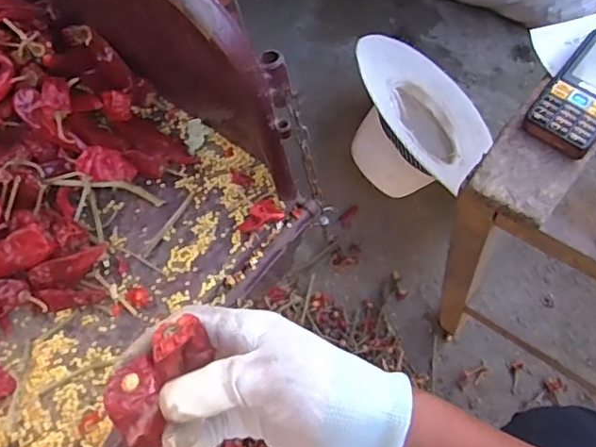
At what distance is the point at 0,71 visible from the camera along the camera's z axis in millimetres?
525

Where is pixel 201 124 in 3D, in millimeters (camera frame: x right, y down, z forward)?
(-92, -99, 543)

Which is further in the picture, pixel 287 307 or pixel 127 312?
pixel 287 307

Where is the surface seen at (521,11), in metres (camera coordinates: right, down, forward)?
(0.418, -0.395, 0.962)

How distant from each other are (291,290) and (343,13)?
0.562 m

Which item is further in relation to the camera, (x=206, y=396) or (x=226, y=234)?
(x=226, y=234)

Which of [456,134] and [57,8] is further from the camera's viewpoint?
[456,134]

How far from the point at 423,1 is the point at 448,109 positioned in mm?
343

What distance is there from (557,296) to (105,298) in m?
0.635

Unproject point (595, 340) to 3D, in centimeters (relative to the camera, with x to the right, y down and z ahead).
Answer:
(43.4, 17.0, 76.1)

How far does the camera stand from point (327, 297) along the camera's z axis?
33.83 inches

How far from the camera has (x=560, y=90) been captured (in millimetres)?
430

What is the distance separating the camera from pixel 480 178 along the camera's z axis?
0.431m

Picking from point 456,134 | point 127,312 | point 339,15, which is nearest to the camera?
point 127,312

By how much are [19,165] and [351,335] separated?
49.8cm

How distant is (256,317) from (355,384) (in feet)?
0.210

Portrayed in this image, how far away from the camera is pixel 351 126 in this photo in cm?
95.8

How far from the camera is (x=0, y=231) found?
50.7 centimetres

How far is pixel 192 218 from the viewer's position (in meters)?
0.508

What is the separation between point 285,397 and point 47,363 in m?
0.291

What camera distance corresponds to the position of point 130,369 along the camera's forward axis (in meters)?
0.289

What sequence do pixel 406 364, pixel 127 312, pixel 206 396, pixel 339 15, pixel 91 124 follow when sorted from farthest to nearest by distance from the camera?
pixel 339 15
pixel 406 364
pixel 91 124
pixel 127 312
pixel 206 396

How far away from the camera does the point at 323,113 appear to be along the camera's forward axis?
0.995 m
